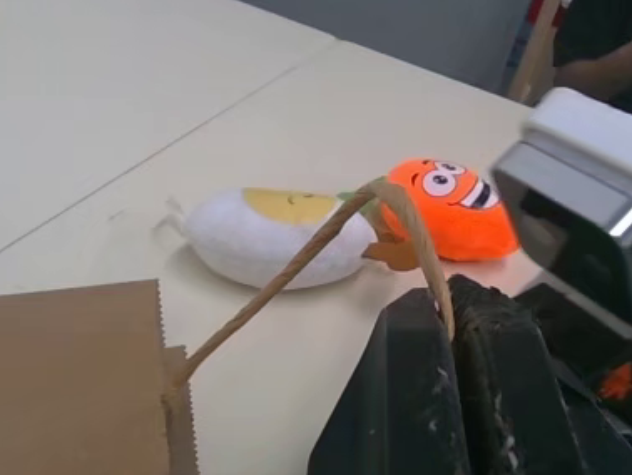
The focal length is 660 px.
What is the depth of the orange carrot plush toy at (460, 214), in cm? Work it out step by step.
Actual size: about 7.5 cm
Endpoints: (424, 158), (490, 259)
Size in pixels = sqrt((490 - 424)^2 + (259 - 158)^2) = 121 px
Distance = focal length * actual size / size in pixels = 660 * 7.5 / 121 = 40.9 cm
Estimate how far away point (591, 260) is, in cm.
14.1
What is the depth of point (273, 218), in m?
0.327
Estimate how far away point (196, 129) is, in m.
0.478
